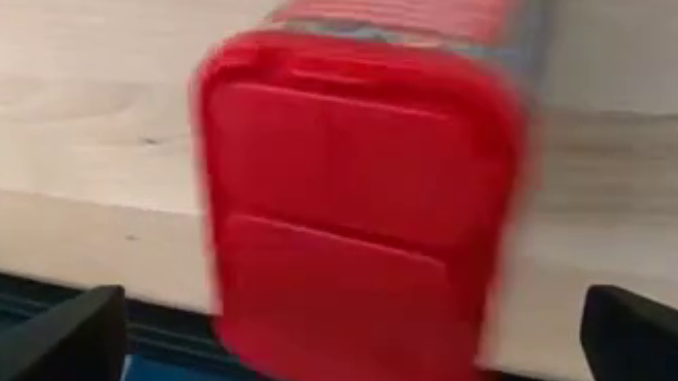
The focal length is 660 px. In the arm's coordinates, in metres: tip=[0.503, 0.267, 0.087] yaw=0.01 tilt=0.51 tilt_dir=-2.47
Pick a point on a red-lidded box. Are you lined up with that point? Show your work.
Red-lidded box: at (367, 97)
Where the gripper would land: (369, 310)
Gap right in the picture ≈ -0.003 m
Gap up in the picture ≈ 0.040 m
Picture right, in the arm's axes = (cos(yaw), sin(yaw)) = (cos(0.01), sin(0.01)) = (1.000, 0.010)
Picture up, in the arm's axes = (-sin(yaw), cos(yaw)) = (-0.010, 1.000)
Move = gap right * picture right + gap up * picture up = -0.003 * (1.000, 0.010) + 0.040 * (-0.010, 1.000) = (-0.003, 0.040) m
Target = tip + move = (0.503, 0.267) + (-0.003, 0.040) = (0.500, 0.307) m
Length of the move = sqrt((-0.003)^2 + 0.040^2) = 0.040 m
Lined up (within 0.02 m)? 0.040 >= 0.02, so no
